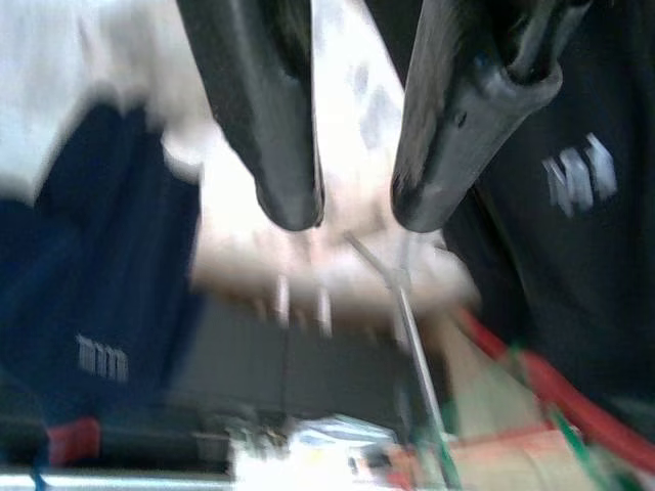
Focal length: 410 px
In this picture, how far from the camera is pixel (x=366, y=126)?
approx. 109 cm
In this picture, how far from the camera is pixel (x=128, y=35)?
approx. 88 cm
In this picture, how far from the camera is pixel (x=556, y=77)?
approx. 7 cm
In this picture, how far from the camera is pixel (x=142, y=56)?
approx. 91 cm
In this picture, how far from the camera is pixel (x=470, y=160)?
approx. 7 cm
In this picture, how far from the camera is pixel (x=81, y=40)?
approx. 88 cm
